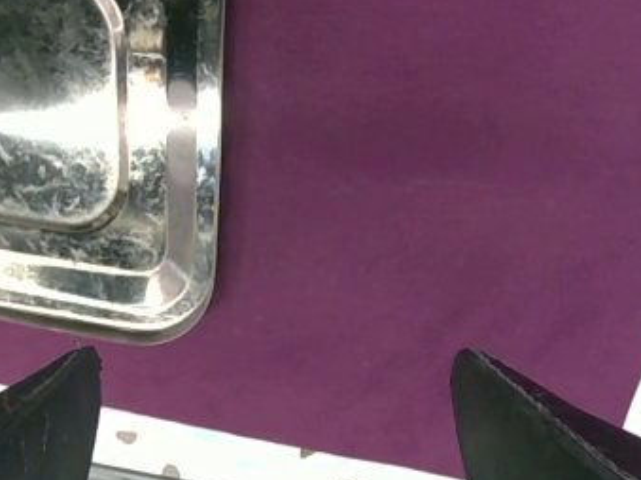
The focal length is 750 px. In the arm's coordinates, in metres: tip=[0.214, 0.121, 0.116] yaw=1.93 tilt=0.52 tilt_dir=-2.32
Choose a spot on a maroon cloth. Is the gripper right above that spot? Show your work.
Maroon cloth: at (500, 8)
Going straight down, the gripper lands at: (355, 204)
Offset right in the picture: about 0.039 m
Offset up in the picture: about 0.061 m
Picture right, in the arm's axes = (cos(yaw), sin(yaw)) = (cos(1.93), sin(1.93)) = (-0.352, 0.936)
Picture up, in the arm's axes = (-sin(yaw), cos(yaw)) = (-0.936, -0.352)
Move = offset right * picture right + offset up * picture up = 0.039 * (-0.352, 0.936) + 0.061 * (-0.936, -0.352) = (-0.071, 0.015) m
Goal = tip + move = (0.214, 0.121) + (-0.071, 0.015) = (0.143, 0.136) m
Distance to move = sqrt((-0.071)^2 + 0.015^2) = 0.073 m
Lined up (within 0.02 m)? 0.073 >= 0.02, so no
